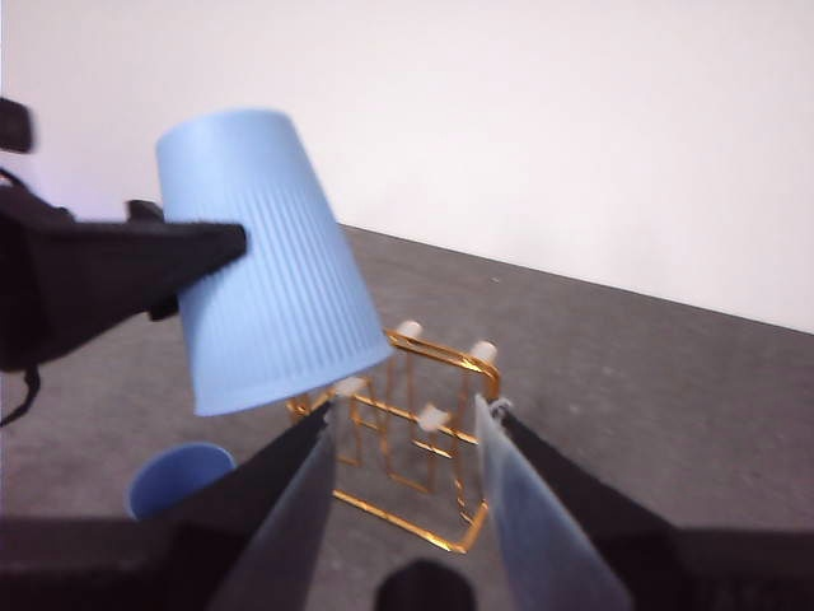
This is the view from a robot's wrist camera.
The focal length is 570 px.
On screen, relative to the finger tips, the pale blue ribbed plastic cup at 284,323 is higher.
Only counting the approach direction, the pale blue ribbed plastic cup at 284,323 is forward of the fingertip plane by 71 millimeters.
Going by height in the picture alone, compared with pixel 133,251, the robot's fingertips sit lower.
